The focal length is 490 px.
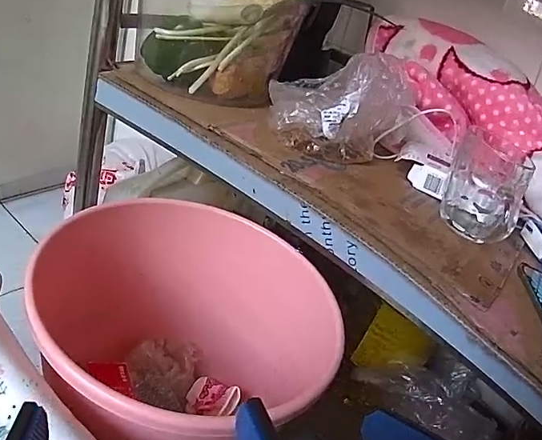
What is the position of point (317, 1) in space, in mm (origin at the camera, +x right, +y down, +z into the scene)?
(71, -276, 584)

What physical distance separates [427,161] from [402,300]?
0.186 meters

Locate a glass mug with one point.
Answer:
(482, 190)

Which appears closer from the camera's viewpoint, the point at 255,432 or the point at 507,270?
the point at 255,432

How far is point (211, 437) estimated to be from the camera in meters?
0.248

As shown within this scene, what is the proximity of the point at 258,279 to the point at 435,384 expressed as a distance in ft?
1.208

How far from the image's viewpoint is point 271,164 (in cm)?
48.6

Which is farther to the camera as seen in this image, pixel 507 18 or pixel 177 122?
pixel 507 18

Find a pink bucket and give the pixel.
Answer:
(190,258)

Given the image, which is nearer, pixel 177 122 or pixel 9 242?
pixel 177 122

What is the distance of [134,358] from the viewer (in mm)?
456

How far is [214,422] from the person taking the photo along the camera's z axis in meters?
0.243

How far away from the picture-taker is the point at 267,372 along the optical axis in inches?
16.88

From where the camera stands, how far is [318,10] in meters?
0.629

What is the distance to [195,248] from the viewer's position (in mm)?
436

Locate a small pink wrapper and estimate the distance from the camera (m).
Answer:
(214, 394), 0.459 m

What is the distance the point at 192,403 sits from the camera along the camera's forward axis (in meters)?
0.464

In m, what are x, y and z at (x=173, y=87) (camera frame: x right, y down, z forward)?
(-0.113, -0.164, 0.582)

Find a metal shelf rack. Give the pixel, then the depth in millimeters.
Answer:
[390, 194], 496 millimeters

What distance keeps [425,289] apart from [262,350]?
15.7cm

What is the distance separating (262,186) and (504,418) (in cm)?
48.8
